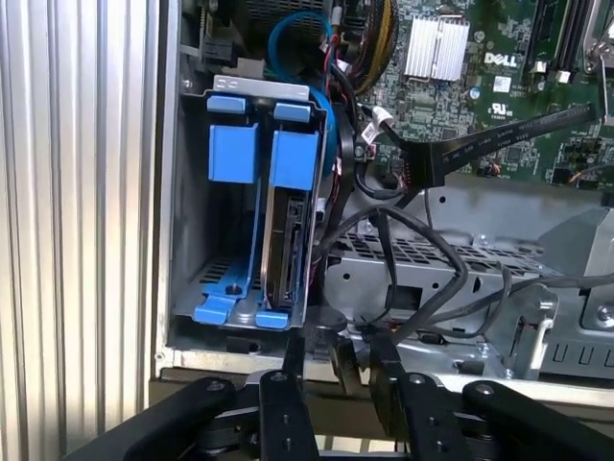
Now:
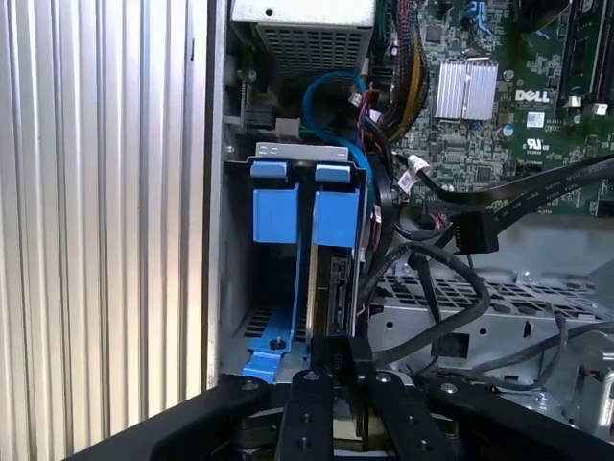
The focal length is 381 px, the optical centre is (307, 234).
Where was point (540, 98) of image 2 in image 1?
[508, 62]
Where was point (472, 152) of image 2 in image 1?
[439, 113]
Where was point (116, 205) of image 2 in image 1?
[71, 148]
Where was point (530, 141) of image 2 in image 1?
[495, 106]
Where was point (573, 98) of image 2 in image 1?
[538, 63]
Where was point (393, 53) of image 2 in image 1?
[366, 3]
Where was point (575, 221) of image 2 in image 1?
[531, 188]
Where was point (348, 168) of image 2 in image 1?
[308, 108]
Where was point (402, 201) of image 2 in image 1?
[367, 158]
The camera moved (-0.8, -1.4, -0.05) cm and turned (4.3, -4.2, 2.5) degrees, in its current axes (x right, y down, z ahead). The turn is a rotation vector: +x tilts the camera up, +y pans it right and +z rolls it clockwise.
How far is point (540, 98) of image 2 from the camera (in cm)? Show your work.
Match in image 1: (508, 62)
Lens distortion: small
Corrected for the turn = (508, 62) rotated by (-4.3, 4.2, -2.5) degrees = (531, 80)
Shift in y = 80 - 98 = -18 px
Pixels from centre = 80 - 234 = -154 px
Depth = (focal length * move down - pixels from centre * move ahead) / shift = (381 * (-1.4) - (-154) * (-0.05)) / (-18) = (-533.4 - 7.7) / (-18) = -541.1 / (-18) = 30.1 cm
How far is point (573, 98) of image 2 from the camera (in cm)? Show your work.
Match in image 1: (538, 63)
Lens distortion: small
Corrected for the turn = (538, 63) rotated by (-4.3, 4.2, -2.5) degrees = (562, 79)
Shift in y = 79 - 98 = -19 px
Pixels from centre = 79 - 234 = -155 px
Depth = (focal length * move down - pixels from centre * move ahead) / shift = (381 * (-1.4) - (-155) * (-0.05)) / (-19) = (-533.4 - 7.75) / (-19) = -541.15 / (-19) = 28.5 cm
